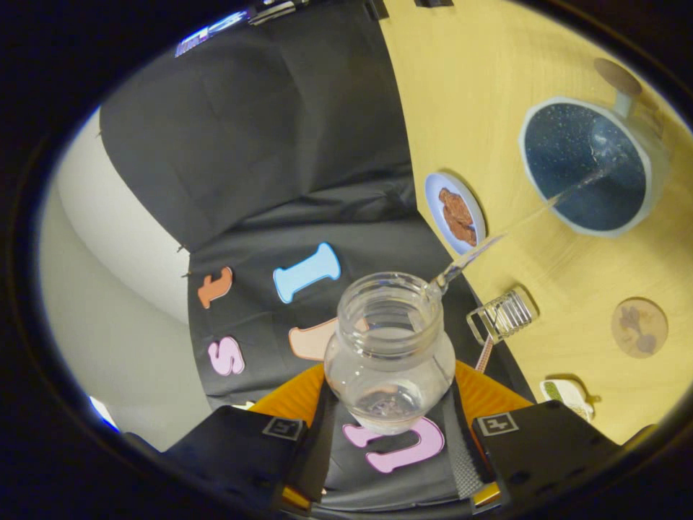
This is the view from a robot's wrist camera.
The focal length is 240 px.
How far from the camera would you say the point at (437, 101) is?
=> 32.5 cm
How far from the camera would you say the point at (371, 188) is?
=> 109.2 cm
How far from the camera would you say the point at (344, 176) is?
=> 114.7 cm
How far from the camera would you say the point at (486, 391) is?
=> 8.1 cm
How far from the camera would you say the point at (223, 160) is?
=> 92.5 cm
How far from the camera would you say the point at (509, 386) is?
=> 47.8 cm
